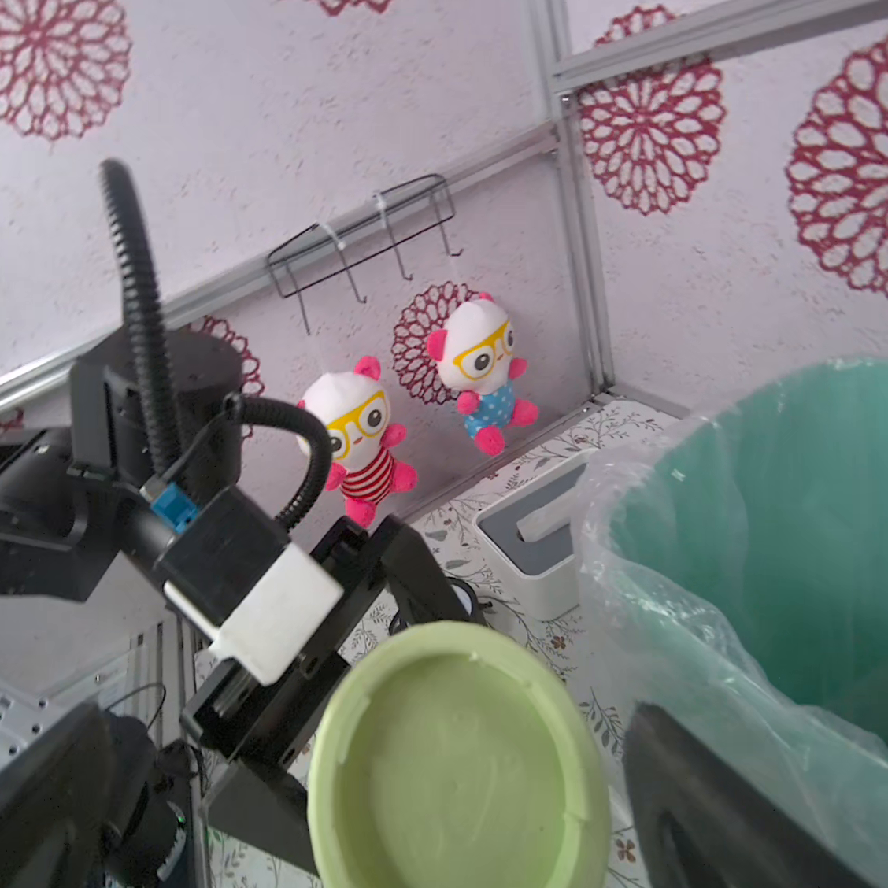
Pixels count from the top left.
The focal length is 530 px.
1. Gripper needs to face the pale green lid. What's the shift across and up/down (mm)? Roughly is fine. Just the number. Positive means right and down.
22, 49
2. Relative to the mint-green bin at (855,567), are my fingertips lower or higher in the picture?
lower
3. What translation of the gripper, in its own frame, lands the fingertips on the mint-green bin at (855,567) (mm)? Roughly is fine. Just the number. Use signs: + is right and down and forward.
297, 124, 197
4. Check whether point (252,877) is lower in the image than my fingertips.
yes
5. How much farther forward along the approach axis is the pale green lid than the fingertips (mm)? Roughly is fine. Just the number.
23
